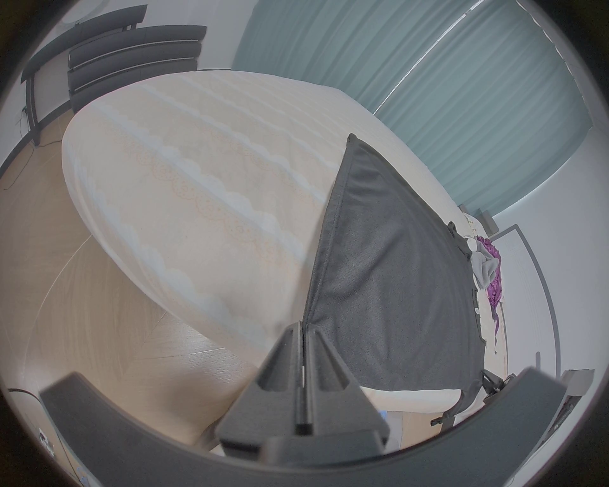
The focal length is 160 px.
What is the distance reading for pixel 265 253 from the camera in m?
0.12

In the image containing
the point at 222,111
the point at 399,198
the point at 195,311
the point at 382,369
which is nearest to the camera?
the point at 195,311

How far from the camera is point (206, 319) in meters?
0.10

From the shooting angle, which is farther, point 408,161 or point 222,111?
point 408,161

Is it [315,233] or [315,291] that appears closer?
[315,291]

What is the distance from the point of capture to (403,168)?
469 millimetres

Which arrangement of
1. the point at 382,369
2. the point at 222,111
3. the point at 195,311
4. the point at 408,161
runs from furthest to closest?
the point at 408,161 → the point at 222,111 → the point at 382,369 → the point at 195,311

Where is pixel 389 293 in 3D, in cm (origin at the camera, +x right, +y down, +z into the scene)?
(9.3, 5.4, 16.3)

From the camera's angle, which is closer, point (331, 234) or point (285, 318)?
point (285, 318)

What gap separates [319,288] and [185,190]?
0.13 meters

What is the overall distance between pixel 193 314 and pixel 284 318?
0.06 metres

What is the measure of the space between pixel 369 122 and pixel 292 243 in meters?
0.80

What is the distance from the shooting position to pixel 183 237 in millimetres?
99

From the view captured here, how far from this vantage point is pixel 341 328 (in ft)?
0.39

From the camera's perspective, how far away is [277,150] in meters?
0.19

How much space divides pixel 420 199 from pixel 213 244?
45.7 cm

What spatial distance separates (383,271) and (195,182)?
0.676 ft

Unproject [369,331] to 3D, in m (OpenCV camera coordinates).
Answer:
(0.059, 0.078, 0.131)

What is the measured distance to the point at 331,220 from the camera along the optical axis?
166mm

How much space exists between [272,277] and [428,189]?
0.73 meters

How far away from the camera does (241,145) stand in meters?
0.16

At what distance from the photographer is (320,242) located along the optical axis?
5.85 inches

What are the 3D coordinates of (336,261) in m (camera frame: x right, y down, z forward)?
(0.028, 0.016, 0.146)
